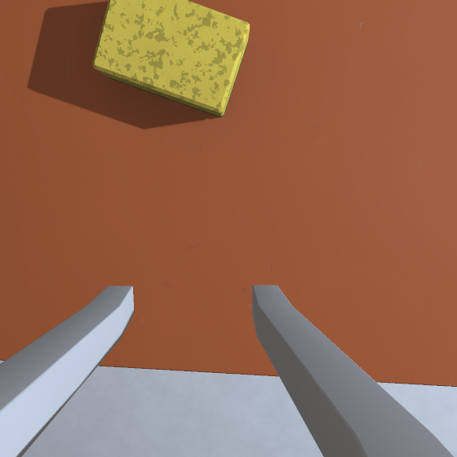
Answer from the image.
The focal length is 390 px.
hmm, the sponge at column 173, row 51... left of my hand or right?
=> left
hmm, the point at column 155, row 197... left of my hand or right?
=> left
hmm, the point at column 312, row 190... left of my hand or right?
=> right
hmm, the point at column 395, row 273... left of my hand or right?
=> right
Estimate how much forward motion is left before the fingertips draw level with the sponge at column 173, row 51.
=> 11.3 cm
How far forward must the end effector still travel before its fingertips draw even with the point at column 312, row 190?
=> 14.6 cm
